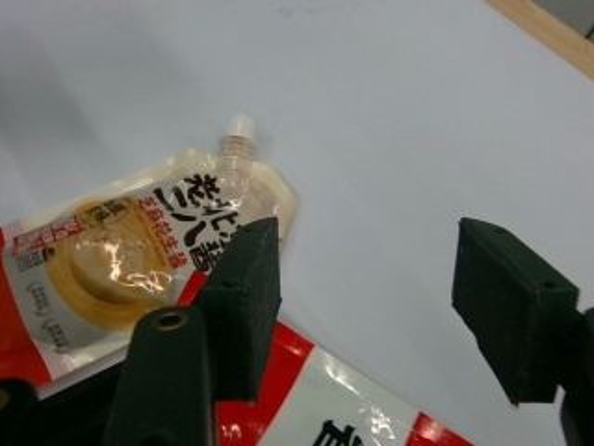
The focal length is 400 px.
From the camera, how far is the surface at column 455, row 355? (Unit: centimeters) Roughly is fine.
20 centimeters
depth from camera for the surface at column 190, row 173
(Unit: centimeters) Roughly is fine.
24 centimeters
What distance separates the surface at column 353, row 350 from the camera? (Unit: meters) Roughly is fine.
0.20 meters
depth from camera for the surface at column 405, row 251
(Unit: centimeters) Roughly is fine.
23 centimeters
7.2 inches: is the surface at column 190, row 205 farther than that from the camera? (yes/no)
yes
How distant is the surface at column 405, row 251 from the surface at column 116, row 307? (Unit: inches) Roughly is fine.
6 inches
